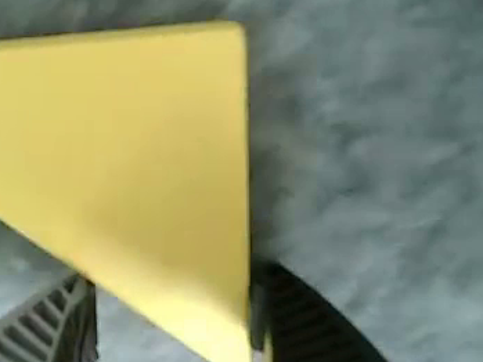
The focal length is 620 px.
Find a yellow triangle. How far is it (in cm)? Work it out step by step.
Pixel: (101, 143)
Endpoints: (18, 230), (154, 28)
Apparent size = sqrt((154 - 18)^2 + (230 - 28)^2) = 244 px
Real size: about 4.1 cm
Depth = focal length * real size / apparent size = 620 * 4.1 / 244 = 10.4 cm
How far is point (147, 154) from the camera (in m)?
0.101
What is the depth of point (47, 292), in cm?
10.7
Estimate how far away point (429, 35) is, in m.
0.105
